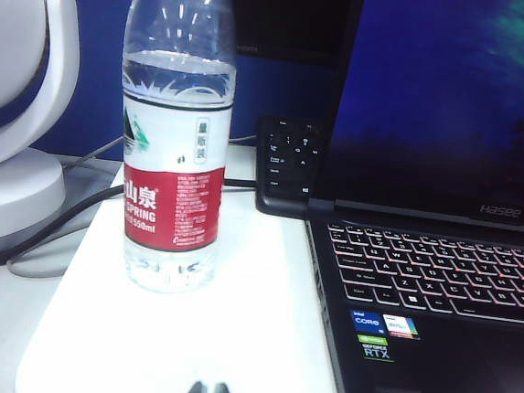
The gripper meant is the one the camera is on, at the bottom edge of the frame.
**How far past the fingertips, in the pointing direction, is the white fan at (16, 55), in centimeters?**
28.9 centimeters

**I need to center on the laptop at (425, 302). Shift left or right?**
Right

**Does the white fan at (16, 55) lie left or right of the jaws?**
Left

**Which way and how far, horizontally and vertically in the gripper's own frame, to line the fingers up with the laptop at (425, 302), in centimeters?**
Right 12.8 centimeters / down 10.8 centimeters

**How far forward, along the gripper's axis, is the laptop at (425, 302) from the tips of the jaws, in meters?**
0.160 meters

